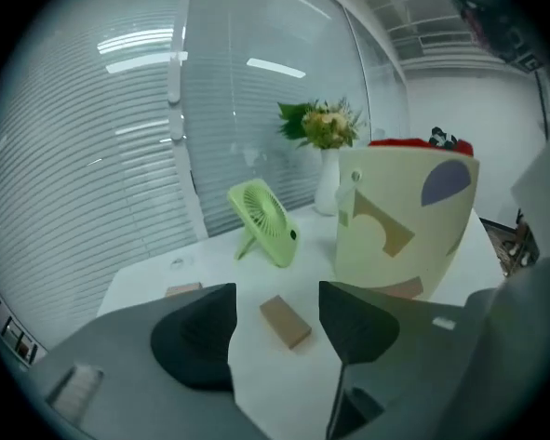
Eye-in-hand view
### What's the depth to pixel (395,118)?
approximately 97.7cm

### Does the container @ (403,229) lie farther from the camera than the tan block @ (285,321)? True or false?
false

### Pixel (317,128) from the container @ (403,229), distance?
approximately 30.6cm

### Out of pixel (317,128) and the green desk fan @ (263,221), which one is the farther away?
pixel (317,128)

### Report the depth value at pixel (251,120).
approximately 36.0cm

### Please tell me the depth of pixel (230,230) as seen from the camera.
approximately 43.0cm

